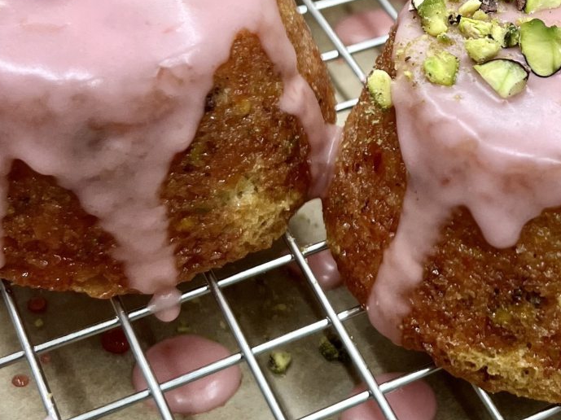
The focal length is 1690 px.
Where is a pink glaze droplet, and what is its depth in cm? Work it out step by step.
Pixel: (185, 363)
Edge pixels: (144, 354), (234, 393)
Size in pixels = sqrt((234 - 144)**2 + (393 - 354)**2) = 98 px
Actual size ~ 1.7 cm
Distance from the camera = focal length * actual size / size in pixels = 1690 * 1.7 / 98 = 29.3 cm
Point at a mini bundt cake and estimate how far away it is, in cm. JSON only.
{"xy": [552, 177], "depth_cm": 25.8}
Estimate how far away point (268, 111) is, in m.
0.289
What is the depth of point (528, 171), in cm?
25.8
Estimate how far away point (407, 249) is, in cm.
27.4
